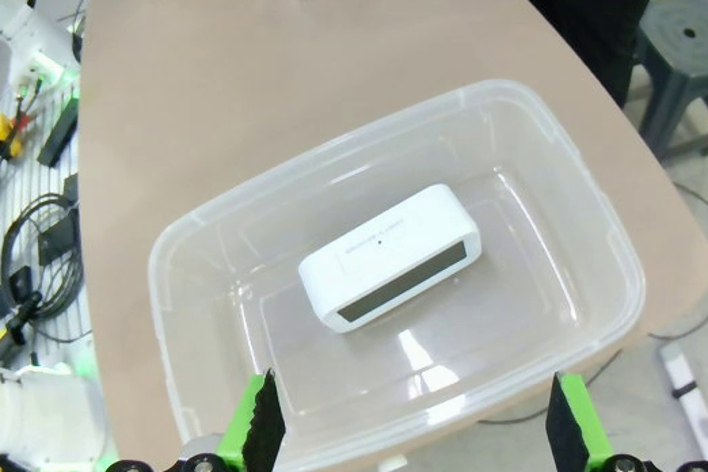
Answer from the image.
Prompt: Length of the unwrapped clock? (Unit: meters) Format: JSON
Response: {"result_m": 0.132}

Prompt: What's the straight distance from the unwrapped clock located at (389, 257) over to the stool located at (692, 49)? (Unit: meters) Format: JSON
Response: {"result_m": 1.079}

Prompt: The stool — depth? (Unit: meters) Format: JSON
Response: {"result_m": 0.972}

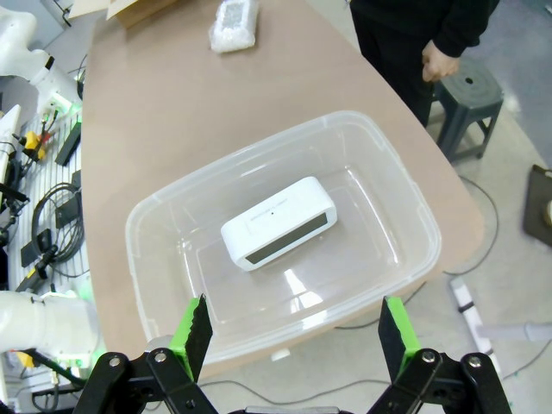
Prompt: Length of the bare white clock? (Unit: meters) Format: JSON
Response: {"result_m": 0.133}

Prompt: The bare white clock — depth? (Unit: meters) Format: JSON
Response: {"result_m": 0.352}

